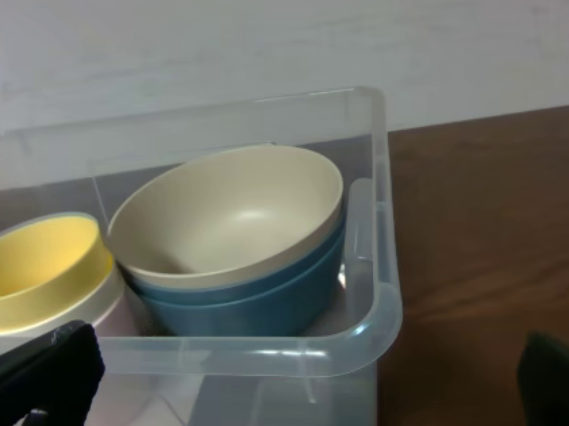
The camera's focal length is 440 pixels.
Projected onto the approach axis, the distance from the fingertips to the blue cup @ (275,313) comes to 6 inches.
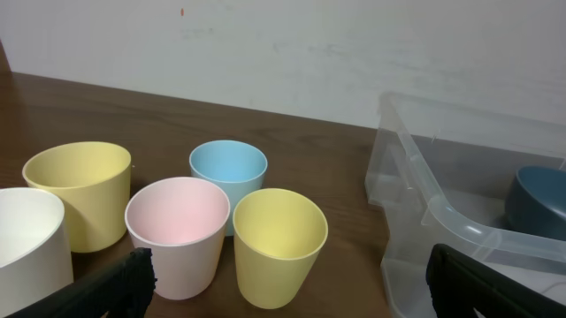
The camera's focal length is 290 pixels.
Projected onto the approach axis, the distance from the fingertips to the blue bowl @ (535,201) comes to 8 inches.
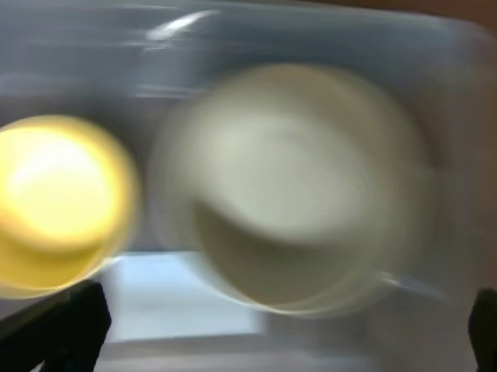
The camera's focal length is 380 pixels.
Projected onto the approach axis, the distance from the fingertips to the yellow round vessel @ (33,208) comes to 8 inches.
